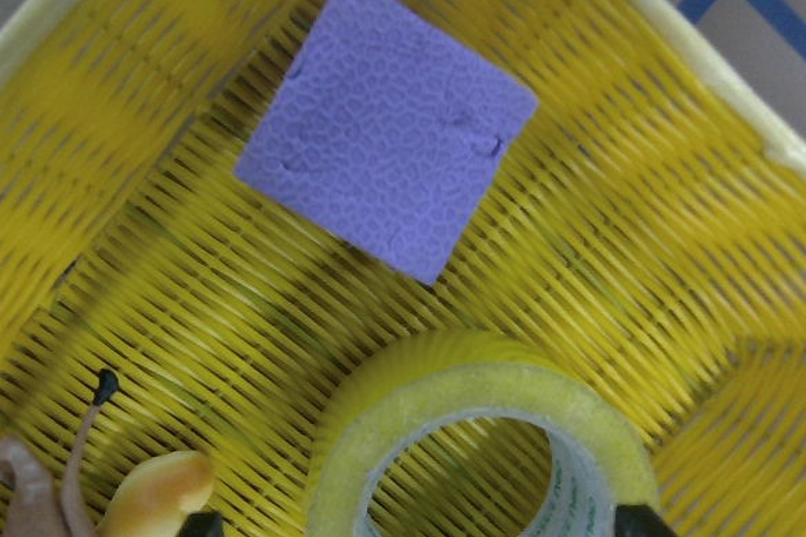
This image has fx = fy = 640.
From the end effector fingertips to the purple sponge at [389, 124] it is 0.10 meters.
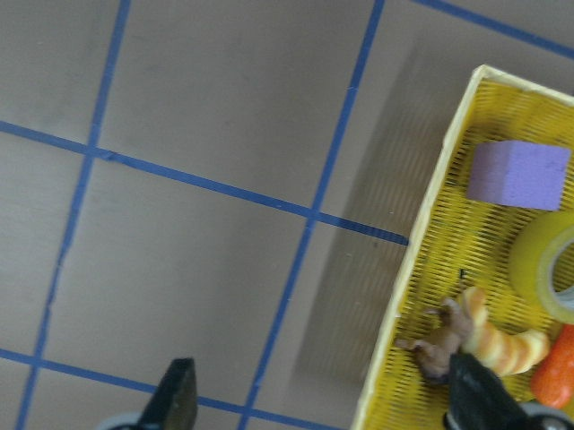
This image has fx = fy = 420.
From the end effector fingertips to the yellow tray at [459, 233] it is 0.35 meters.
